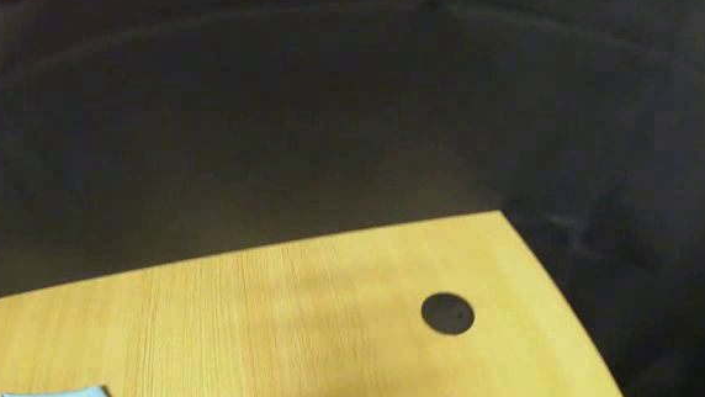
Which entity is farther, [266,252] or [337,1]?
[266,252]

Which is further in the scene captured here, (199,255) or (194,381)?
(199,255)

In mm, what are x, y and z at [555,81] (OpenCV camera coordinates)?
(201, -142, 343)

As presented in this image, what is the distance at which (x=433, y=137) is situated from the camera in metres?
0.375

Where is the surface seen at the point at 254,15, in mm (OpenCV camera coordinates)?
(-63, -154, 252)

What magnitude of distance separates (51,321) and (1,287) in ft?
0.384

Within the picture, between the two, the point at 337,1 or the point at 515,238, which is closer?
the point at 337,1

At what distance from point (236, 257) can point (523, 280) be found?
0.329 m

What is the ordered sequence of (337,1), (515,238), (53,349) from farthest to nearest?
(515,238) → (53,349) → (337,1)

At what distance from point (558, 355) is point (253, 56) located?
39.1 cm

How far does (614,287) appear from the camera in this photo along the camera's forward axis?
1.531 feet

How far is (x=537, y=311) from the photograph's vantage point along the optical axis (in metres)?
0.362

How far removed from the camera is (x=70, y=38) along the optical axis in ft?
0.708

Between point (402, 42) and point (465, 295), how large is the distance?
0.277 metres

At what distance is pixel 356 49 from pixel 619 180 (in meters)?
0.373

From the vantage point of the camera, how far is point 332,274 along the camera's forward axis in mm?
413

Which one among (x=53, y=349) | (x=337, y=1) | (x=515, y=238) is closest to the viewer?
(x=337, y=1)

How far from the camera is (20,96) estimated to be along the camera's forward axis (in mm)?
228

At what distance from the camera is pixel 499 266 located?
42.0 cm

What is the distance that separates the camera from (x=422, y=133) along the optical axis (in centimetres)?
36.8

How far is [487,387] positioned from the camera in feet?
0.941

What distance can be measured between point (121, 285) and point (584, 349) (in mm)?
519

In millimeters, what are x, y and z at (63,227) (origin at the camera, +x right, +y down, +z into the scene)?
(-303, 17, 339)
